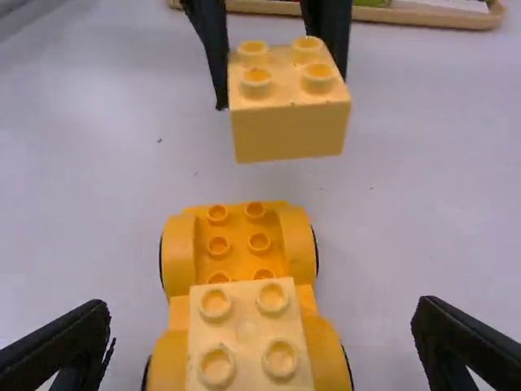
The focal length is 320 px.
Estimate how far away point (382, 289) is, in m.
0.137
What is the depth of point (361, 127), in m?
0.216
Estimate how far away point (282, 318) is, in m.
0.090
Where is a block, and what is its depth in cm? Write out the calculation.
Location: (288, 122)
Endpoints: (229, 103), (349, 93)
Size in the image = sqrt((349 - 229)^2 + (103 - 93)^2) = 120 px
Actual size ≈ 3.2 cm
Distance from the camera = focal length * actual size / size in the image = 320 * 3.2 / 120 = 8.5 cm
